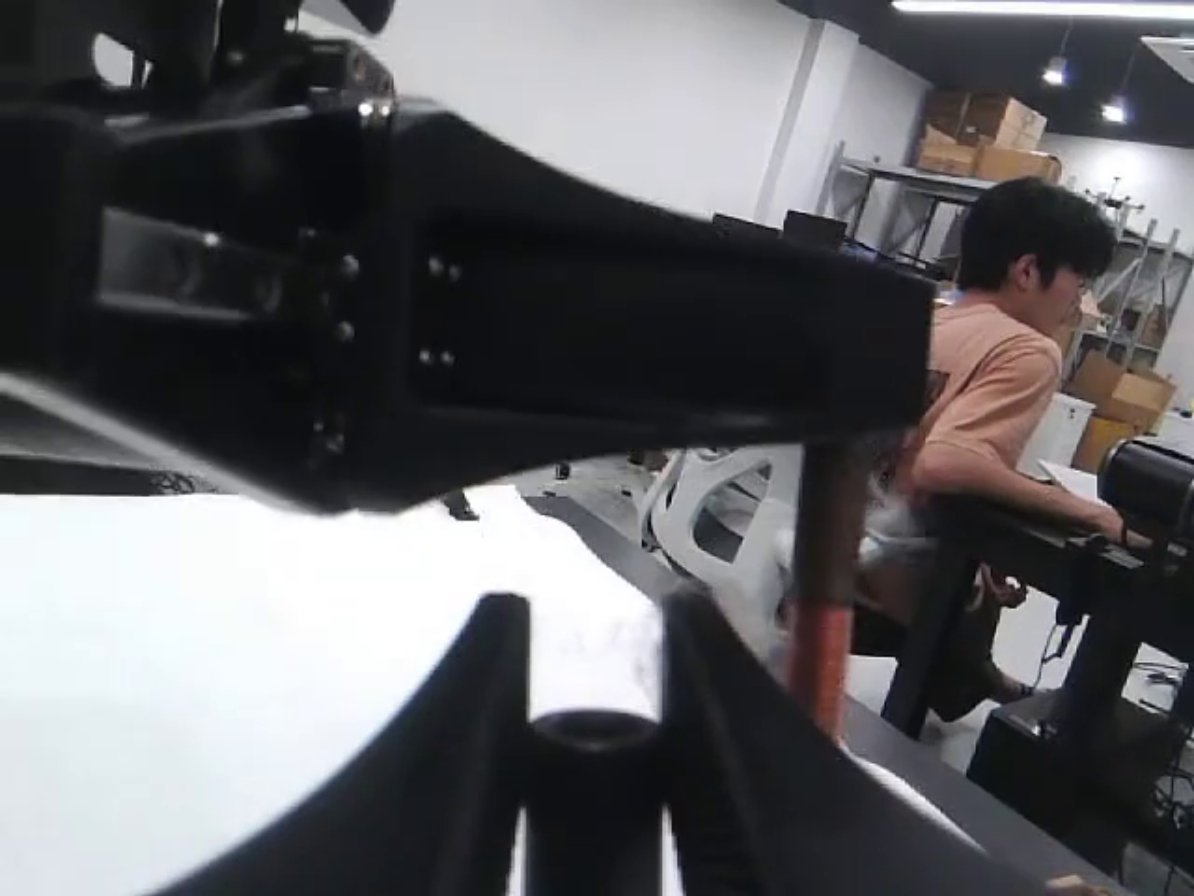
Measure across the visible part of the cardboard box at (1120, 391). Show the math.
True size: about 35.0 cm
Endpoints: (1111, 419), (1128, 371)
Size in the image = sqrt((1128 - 1111)^2 + (419 - 371)^2) = 51 px
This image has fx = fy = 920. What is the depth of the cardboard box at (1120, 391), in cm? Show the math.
Depth = focal length * true size / size in the image = 920 * 35.0 / 51 = 631.4 cm
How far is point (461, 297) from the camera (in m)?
0.109
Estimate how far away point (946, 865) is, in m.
0.064
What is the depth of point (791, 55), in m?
6.504
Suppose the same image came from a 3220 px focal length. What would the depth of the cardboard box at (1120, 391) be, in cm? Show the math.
Depth = focal length * true size / size in the image = 3220 * 35.0 / 51 = 2209.8 cm
